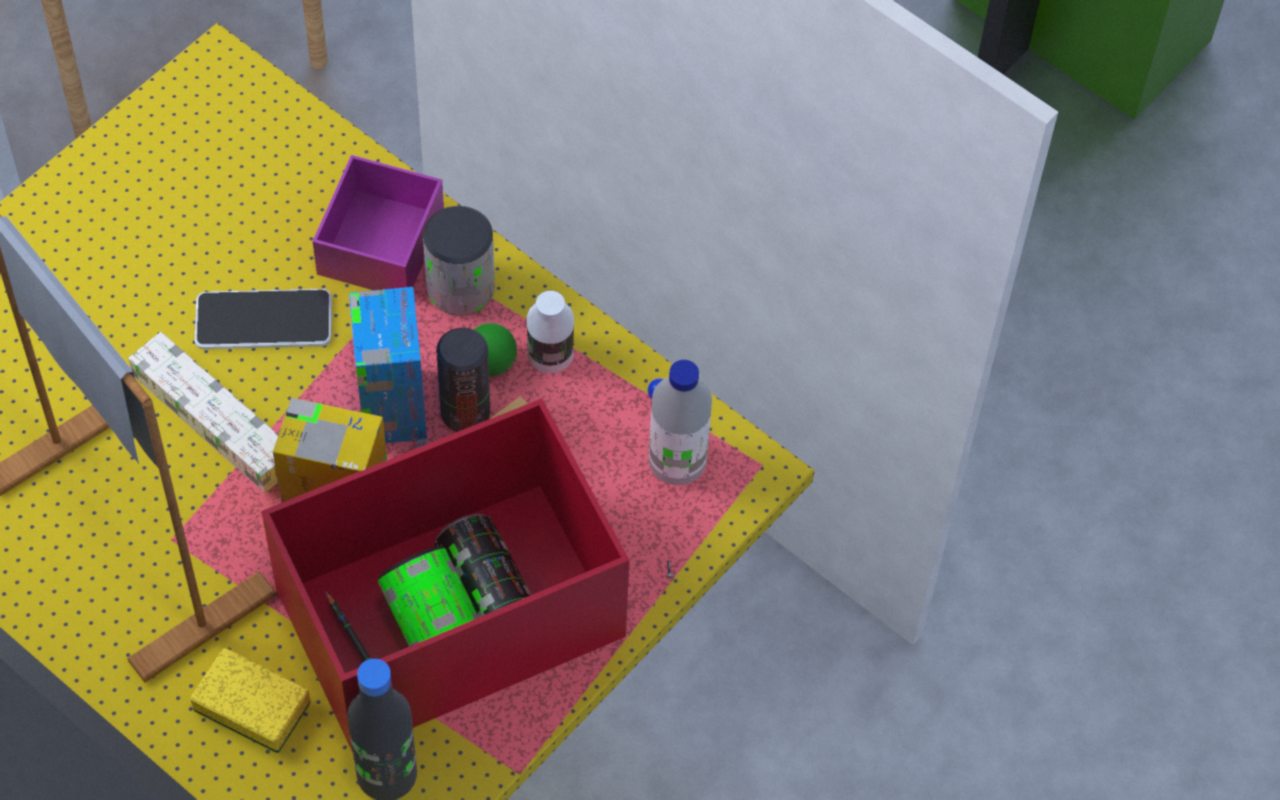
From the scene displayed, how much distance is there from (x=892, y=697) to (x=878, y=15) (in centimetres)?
123.2

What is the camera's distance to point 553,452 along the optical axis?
2.80 metres

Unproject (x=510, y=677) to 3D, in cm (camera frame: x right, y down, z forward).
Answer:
(-12.9, 27.7, 279.0)

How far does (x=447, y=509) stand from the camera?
9.416 ft

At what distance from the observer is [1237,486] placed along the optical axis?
4.00m

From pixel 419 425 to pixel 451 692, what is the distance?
1.029ft

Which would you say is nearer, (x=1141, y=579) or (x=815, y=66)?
(x=815, y=66)

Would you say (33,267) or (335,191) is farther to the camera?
(335,191)

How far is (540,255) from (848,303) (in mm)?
634

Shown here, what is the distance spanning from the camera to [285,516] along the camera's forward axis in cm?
272.7

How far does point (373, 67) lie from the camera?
170.74 inches

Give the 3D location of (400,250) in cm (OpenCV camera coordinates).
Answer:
(-26.3, -16.4, 306.7)

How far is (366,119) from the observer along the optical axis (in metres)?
4.29

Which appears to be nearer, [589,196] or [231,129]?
[231,129]

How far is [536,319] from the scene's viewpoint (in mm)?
2932

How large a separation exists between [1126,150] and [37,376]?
2044mm

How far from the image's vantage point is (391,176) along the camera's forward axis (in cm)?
306.0
